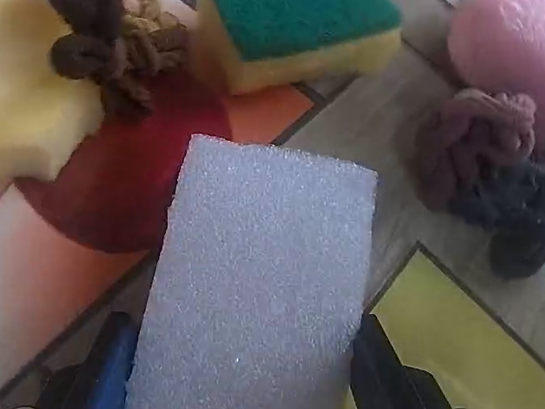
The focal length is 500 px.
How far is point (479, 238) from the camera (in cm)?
14.9
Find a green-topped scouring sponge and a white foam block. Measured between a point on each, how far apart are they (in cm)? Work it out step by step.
Green-topped scouring sponge: pixel (299, 18), depth ≈ 14.3 cm
White foam block: pixel (255, 320), depth ≈ 10.9 cm
Offset in the image plane ≈ 8.4 cm
Depth offset = 14.3 - 10.9 = 3.4 cm
Total distance = sqrt(offset in the image plane^2 + depth offset^2) = sqrt(8.4^2 + 3.4^2) = 9.1 cm
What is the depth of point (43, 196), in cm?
14.0
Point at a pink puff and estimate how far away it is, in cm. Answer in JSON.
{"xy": [537, 54], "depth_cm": 13.3}
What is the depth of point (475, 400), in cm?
12.7
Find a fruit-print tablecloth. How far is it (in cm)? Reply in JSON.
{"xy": [489, 368], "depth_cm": 13.2}
